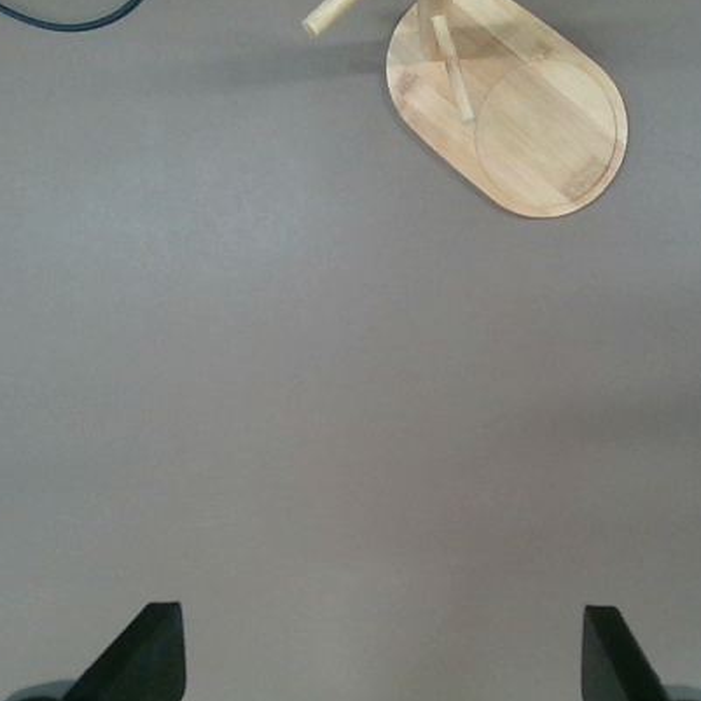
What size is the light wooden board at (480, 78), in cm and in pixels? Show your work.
Physical size ≈ 21.9 cm
Endpoints: (405, 15), (608, 184)
Size in the image = √((608 - 405)² + (184 - 15)²) = 264 px
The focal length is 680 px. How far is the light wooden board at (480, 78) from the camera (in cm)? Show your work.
Depth = focal length · physical size / size in the image = 680 · 21.9 / 264 = 56.4 cm
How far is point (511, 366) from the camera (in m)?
0.618
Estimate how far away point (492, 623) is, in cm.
67.0
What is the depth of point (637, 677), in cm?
11.8
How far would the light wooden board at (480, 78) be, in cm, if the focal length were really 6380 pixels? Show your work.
Depth = focal length · physical size / size in the image = 6380 · 21.9 / 264 = 529.2 cm
